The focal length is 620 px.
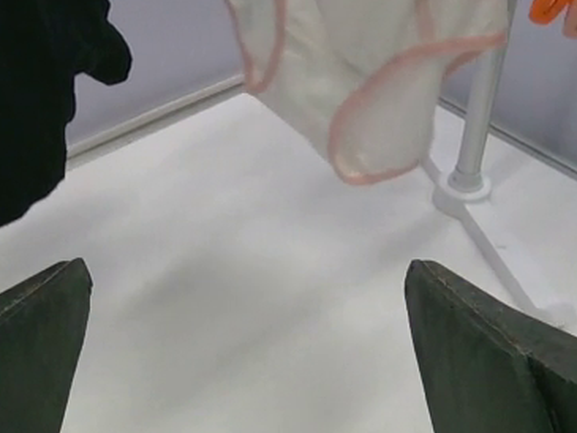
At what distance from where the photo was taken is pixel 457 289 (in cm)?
11.9

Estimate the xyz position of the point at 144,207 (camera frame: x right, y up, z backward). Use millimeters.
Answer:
(-151, 9, -647)

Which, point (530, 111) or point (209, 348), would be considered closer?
point (209, 348)

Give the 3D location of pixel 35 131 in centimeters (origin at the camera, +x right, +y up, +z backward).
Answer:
(-13.6, 4.5, -32.7)

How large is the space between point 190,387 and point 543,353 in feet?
1.44

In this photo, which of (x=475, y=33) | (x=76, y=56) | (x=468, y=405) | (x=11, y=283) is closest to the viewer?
(x=468, y=405)

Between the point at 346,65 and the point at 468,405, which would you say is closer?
the point at 468,405

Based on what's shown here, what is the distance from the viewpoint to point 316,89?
1.283 feet

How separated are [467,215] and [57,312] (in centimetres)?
55.7

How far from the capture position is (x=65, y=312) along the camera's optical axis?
0.13 metres

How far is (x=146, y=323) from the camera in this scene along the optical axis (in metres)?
0.54

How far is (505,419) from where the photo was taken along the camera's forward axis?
0.303ft

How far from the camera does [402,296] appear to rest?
0.57 m

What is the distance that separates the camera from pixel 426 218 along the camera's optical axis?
0.65 meters

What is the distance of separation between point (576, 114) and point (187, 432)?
581 mm

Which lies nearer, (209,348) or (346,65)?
(346,65)

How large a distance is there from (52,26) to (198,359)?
29.6 centimetres

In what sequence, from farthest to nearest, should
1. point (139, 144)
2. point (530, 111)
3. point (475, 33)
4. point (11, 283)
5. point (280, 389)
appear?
point (530, 111) → point (139, 144) → point (11, 283) → point (280, 389) → point (475, 33)

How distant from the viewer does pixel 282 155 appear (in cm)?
72.0

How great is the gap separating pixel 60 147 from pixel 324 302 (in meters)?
0.30

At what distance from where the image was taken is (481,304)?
11.1 centimetres

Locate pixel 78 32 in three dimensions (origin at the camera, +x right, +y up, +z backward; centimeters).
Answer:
(-12.5, 10.9, -36.1)

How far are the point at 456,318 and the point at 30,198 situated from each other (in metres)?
0.27
